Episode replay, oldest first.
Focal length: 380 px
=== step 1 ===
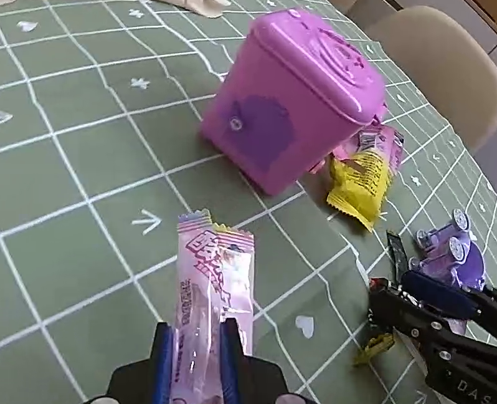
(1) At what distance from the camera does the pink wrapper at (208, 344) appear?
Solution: Roughly 125 mm.
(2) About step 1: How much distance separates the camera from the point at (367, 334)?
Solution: Roughly 228 mm.
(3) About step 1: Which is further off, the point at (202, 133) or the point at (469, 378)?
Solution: The point at (202, 133).
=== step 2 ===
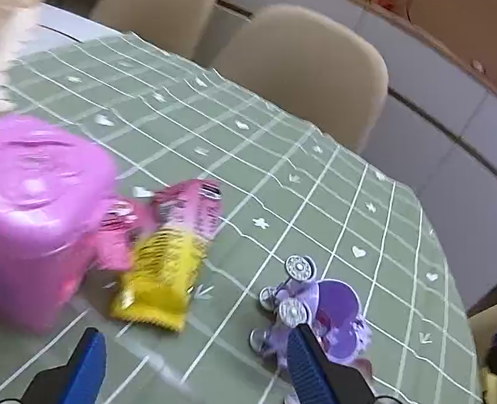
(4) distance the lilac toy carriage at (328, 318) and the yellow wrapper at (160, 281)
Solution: Roughly 118 mm.
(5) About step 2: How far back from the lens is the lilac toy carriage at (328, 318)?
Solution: Roughly 254 mm.
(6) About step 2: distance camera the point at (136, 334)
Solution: Roughly 213 mm.
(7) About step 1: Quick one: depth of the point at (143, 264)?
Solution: Roughly 180 mm.
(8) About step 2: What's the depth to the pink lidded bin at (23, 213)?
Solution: Roughly 137 mm.
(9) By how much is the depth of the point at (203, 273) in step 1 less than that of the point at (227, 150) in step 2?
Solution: 272 mm.
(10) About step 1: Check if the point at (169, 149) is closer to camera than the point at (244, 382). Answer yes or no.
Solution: No.
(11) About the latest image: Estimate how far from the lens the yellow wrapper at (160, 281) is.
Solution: Roughly 226 mm.
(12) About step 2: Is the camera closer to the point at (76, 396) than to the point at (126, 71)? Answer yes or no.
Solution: Yes.
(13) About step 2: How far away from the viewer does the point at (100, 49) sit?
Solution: Roughly 512 mm.
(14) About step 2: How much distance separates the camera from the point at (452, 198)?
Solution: Roughly 1090 mm.
